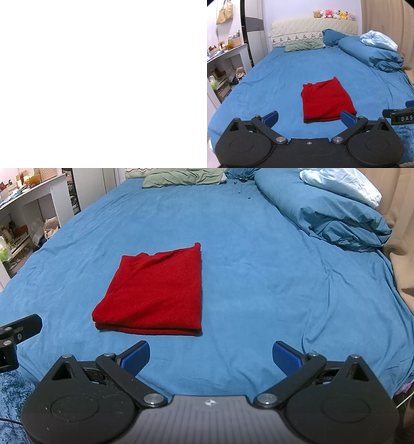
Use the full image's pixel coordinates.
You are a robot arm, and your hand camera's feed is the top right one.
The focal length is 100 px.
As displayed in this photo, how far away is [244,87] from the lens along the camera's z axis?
0.58 metres

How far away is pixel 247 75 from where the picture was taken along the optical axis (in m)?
0.73

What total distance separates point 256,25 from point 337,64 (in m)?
1.53

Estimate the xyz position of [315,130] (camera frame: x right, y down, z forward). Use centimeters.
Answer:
(2.1, 14.1, 31.6)

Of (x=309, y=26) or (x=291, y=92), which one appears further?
(x=309, y=26)

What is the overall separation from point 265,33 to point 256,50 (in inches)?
24.82

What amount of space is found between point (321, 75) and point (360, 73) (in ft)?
1.01

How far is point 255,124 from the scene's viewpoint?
0.255 ft

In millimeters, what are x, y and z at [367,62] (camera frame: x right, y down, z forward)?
(540, -254, 758)

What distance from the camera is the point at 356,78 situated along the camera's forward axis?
0.61 metres

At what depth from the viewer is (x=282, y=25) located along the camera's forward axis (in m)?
1.52

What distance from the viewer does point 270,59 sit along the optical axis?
3.590ft

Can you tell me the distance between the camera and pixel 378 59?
662 millimetres

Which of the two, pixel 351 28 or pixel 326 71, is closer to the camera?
pixel 326 71

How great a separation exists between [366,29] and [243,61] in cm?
192.1

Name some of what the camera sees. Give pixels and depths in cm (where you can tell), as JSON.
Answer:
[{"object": "blue pillow", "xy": [332, 36], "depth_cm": 151.0}, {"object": "pale blue blanket", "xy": [379, 40], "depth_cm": 65.5}, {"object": "rolled blue duvet", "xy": [374, 54], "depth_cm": 67.9}, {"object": "blue bed sheet", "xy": [271, 80], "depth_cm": 65.7}, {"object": "green pillow", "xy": [304, 45], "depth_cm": 138.6}, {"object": "beige curtain", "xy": [388, 19]}]

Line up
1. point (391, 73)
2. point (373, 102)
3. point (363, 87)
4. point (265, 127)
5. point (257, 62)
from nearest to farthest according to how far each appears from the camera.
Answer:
point (265, 127) → point (373, 102) → point (363, 87) → point (391, 73) → point (257, 62)

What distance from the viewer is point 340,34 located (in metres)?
1.50
